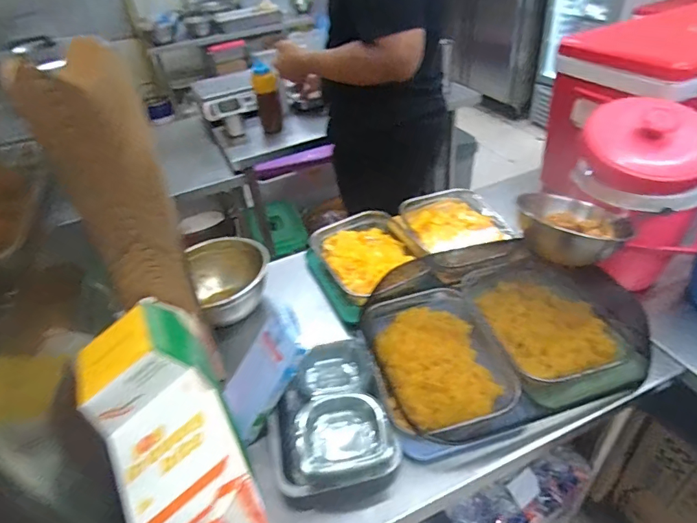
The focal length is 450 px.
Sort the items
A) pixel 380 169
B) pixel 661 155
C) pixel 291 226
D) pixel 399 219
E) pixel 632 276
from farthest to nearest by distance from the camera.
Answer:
pixel 291 226
pixel 380 169
pixel 399 219
pixel 632 276
pixel 661 155

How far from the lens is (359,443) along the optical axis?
2.081ft

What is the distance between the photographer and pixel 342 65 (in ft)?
3.767

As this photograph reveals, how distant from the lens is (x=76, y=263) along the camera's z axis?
68.7 centimetres

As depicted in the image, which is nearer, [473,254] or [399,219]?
[473,254]

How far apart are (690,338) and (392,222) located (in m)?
0.649

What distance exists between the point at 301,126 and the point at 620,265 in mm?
1225

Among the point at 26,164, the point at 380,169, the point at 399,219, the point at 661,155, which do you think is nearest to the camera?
the point at 26,164

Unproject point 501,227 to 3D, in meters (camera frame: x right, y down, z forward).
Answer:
(0.354, -0.079, 1.033)

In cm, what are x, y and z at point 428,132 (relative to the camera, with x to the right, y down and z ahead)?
(23.4, -37.8, 130.5)

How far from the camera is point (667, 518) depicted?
0.980 metres

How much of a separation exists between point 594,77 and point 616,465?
2.969 ft

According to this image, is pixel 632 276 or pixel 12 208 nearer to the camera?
pixel 12 208

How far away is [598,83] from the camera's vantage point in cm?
93.8

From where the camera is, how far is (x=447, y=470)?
2.226 ft

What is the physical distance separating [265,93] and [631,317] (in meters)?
1.299

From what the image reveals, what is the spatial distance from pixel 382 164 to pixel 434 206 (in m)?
0.275

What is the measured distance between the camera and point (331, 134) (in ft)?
4.478

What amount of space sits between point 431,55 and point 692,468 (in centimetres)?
115.2

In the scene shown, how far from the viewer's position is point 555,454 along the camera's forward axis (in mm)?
1004

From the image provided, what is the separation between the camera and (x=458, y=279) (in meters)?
0.926

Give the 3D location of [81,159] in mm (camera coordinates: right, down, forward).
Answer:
(-361, -138, 606)

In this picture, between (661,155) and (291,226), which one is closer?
(661,155)
